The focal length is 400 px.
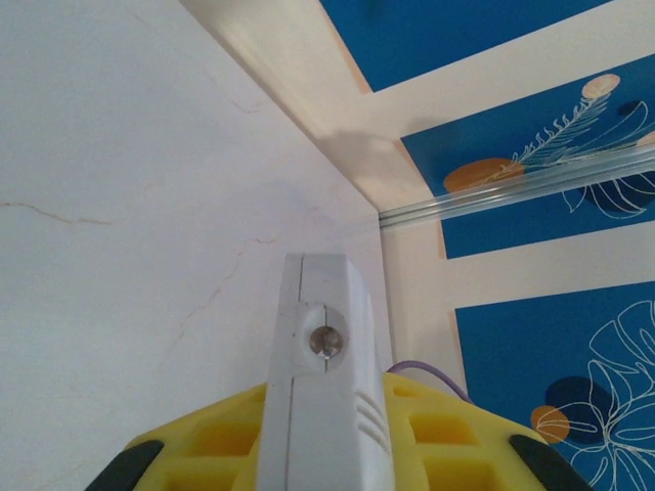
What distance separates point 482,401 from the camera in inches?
30.29

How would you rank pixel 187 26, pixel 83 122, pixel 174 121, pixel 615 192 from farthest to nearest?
pixel 615 192 > pixel 187 26 > pixel 174 121 > pixel 83 122

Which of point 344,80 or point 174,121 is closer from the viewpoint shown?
point 174,121

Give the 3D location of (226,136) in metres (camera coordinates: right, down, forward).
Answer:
(-0.116, -0.124, 0.459)

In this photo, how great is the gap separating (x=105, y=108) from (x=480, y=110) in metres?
0.549

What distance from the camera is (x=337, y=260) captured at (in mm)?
76

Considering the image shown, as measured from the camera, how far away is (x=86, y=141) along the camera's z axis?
296 mm

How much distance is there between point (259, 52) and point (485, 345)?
0.667 m

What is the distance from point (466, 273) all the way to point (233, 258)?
0.594 m

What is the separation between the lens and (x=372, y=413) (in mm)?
56

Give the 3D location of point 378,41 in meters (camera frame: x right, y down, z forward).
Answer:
(0.065, -0.262, 0.515)

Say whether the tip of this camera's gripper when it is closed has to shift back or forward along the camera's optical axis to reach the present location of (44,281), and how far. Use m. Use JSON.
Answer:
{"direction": "forward", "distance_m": 0.156}

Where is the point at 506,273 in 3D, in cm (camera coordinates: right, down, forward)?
(36.7, 5.9, 82.7)

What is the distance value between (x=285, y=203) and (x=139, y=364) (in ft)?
0.987

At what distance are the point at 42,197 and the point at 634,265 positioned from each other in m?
0.887

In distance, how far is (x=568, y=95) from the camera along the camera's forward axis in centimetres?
62.4

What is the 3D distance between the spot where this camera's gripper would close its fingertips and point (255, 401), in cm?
2.3

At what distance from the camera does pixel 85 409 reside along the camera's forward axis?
0.255m

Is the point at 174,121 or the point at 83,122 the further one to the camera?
the point at 174,121

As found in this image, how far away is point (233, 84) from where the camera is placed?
49.4 cm

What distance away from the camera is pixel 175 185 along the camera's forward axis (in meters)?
0.369

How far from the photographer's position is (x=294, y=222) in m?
0.559

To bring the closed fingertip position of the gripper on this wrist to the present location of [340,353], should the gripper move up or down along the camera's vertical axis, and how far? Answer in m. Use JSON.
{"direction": "up", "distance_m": 0.019}

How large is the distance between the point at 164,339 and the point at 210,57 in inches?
12.67

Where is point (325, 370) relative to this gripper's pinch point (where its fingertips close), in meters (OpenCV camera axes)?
(-0.002, -0.017, -0.036)

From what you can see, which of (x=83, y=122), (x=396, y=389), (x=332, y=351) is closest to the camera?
(x=332, y=351)
